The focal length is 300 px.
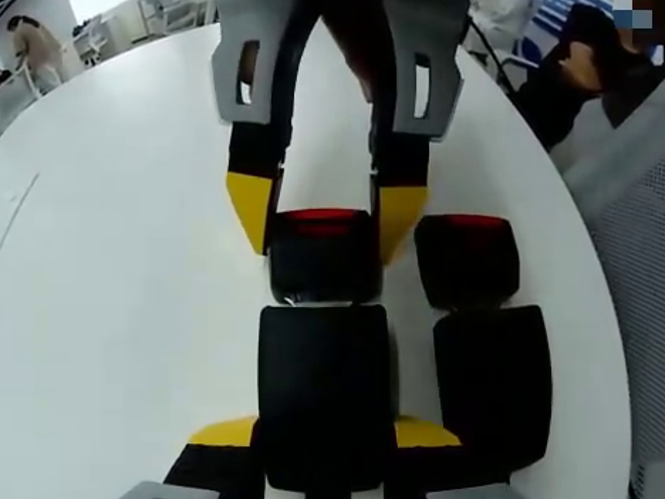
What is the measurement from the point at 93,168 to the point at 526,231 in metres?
0.369

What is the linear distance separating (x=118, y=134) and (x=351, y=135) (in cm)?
23.7

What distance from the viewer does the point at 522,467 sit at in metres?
0.087

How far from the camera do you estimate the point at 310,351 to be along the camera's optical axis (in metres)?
0.106

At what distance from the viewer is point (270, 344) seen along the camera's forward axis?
107mm

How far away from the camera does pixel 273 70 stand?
0.100m

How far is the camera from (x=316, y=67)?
286 millimetres

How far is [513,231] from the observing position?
17.9 cm

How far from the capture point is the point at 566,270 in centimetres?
16.5

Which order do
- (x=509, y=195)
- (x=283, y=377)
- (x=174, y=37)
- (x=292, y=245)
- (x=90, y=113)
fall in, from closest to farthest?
1. (x=283, y=377)
2. (x=292, y=245)
3. (x=509, y=195)
4. (x=90, y=113)
5. (x=174, y=37)

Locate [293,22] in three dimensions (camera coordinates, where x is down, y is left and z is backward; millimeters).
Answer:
(-86, 13, -89)

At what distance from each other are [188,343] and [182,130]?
0.622 ft

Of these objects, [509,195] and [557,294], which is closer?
[557,294]

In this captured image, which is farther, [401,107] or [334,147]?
[334,147]

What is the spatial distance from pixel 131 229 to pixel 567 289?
0.993 ft

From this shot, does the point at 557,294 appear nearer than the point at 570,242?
Yes

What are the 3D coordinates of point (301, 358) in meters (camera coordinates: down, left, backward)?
(0.040, 0.011, -0.104)

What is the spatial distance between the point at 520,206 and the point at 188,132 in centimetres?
27.4

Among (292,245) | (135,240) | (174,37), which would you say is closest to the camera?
(292,245)

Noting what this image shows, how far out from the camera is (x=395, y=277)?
0.160 metres

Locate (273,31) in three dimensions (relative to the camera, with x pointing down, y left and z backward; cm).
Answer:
(-8.3, 2.1, -9.1)

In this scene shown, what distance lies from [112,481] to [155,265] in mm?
135

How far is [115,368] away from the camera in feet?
0.417
